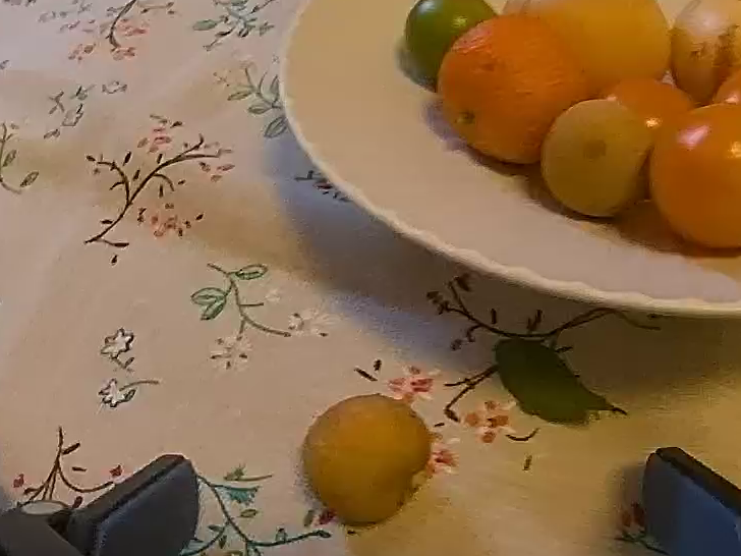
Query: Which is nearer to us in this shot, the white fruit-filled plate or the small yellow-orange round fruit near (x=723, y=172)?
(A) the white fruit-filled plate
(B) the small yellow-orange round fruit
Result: B
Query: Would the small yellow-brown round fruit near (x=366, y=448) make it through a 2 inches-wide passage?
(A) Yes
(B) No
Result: A
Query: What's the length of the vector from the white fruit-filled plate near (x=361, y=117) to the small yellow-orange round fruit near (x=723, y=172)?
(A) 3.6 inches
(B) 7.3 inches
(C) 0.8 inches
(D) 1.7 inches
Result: A
